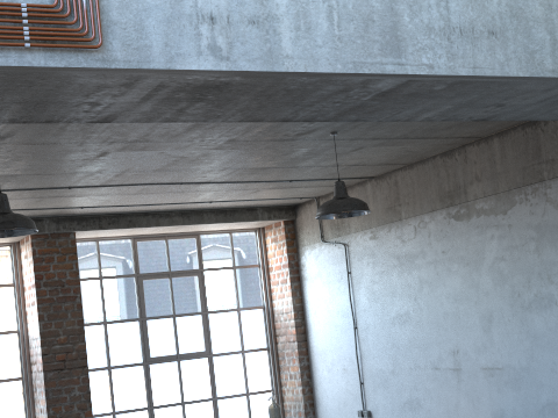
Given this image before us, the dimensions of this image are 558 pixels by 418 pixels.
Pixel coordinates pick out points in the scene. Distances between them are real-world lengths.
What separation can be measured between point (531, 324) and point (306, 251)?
4.74 metres

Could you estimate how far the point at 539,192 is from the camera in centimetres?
963

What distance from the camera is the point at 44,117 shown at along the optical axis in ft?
18.1

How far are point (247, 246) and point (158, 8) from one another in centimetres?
1012

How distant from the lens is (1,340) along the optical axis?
43.3ft

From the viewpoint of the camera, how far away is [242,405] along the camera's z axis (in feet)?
47.3

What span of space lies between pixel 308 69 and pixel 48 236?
330 inches

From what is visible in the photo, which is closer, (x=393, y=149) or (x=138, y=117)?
(x=138, y=117)

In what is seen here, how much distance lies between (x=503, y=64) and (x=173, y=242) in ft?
30.3

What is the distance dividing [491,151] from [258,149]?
7.81ft

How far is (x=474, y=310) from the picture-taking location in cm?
1063

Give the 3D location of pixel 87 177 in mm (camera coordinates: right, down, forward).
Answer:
(-1871, -309, 10248)

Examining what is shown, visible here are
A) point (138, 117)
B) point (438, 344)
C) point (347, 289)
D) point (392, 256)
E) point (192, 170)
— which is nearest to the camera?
point (138, 117)

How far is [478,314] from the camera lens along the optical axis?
10572mm

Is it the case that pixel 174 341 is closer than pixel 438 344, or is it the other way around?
pixel 438 344

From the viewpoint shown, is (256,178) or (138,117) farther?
(256,178)

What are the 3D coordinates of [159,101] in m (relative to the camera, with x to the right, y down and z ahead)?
(-0.61, -0.56, 5.41)

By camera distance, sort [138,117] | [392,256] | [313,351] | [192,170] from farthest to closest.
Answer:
[313,351] > [392,256] > [192,170] > [138,117]

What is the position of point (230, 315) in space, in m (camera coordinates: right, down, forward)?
(-0.68, 1.51, 14.57)

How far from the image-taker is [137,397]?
45.4 ft

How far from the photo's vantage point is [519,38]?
5723 mm

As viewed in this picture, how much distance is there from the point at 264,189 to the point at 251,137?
3.37 m

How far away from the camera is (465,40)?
18.3ft
